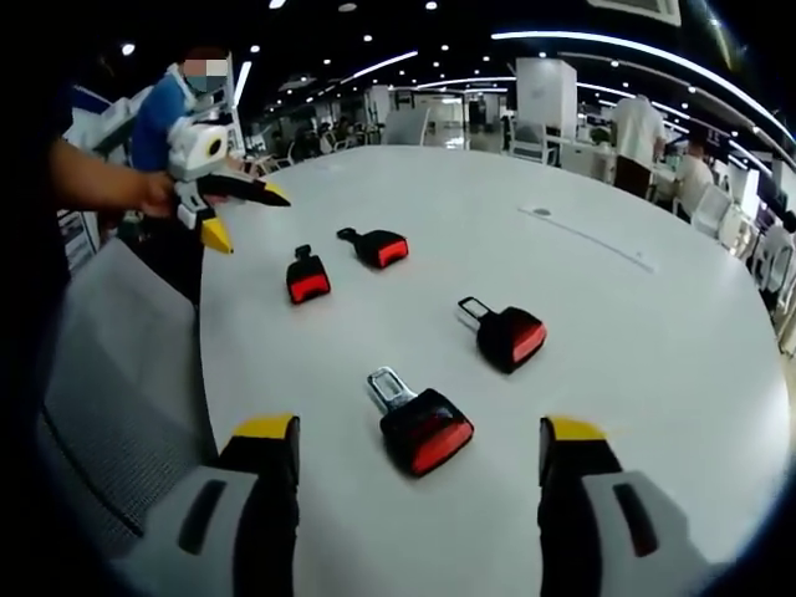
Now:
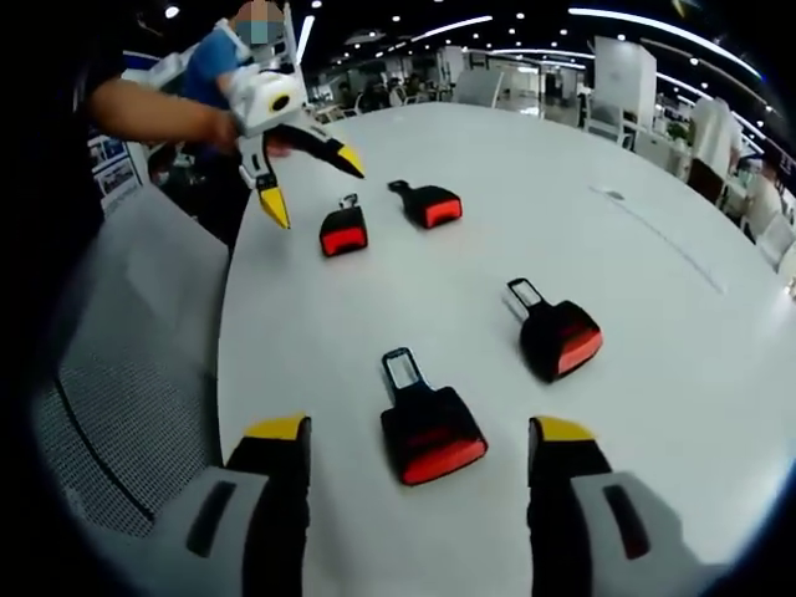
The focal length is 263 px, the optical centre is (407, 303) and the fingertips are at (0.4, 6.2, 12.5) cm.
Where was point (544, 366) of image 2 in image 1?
[501, 360]
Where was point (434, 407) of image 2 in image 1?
[423, 405]
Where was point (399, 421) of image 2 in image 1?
[397, 420]
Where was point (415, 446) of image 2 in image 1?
[417, 437]
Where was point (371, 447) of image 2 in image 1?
[374, 452]
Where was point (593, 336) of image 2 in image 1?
[538, 328]
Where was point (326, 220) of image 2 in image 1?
[289, 271]
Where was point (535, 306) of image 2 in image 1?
[484, 317]
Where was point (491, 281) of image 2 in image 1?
[444, 302]
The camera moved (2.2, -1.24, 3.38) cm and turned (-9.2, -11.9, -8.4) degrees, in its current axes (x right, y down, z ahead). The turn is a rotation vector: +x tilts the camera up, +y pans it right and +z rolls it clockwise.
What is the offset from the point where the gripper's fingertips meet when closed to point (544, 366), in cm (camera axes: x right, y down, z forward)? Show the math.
Same point in image 1: (501, 360)
Lens distortion: large, but it has little effect on this depth
Without the rotation = (501, 360) rotated by (9.2, 11.9, 8.4) degrees = (557, 338)
Parallax in y = 338 − 366 = -28 px
Pixels from centre = 338 − 303 = 35 px
Depth = (focal length × move down − pixels from centre × move ahead) / parallax = (263 × (-1.24) − 35 × 3.38) / (-28) = (-326.12 − 118.3) / (-28) = -444.42 / (-28) = 15.9 cm
Right of the camera ≈ 9.4 cm
Down from the camera ≈ 4.3 cm
From the fingertips = (right, down, depth) − fingertips = (9.4, 4.3, 15.9) − (0.4, 6.2, 12.5) = (9.0, -1.9, 3.4) cm
Would closing now pinch that exact spot? no
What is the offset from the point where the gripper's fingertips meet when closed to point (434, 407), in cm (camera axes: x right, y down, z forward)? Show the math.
Same point in image 1: (423, 405)
Lens distortion: small
Without the rotation = (423, 405) rotated by (9.2, 11.9, 8.4) degrees = (465, 366)
Parallax in y = 366 − 407 = -41 px
Pixels from centre = 366 − 303 = 63 px
Depth = (focal length × move down − pixels from centre × move ahead) / parallax = (263 × (-1.24) − 63 × 3.38) / (-41) = (-326.12 − 212.94) / (-41) = -539.06 / (-41) = 13.1 cm
Right of the camera ≈ 1.5 cm
Down from the camera ≈ 5.5 cm
From the fingertips = (right, down, depth) − fingertips = (1.5, 5.5, 13.1) − (0.4, 6.2, 12.5) = (1.1, -0.7, 0.6) cm
Would closing now pinch that exact spot? maybe
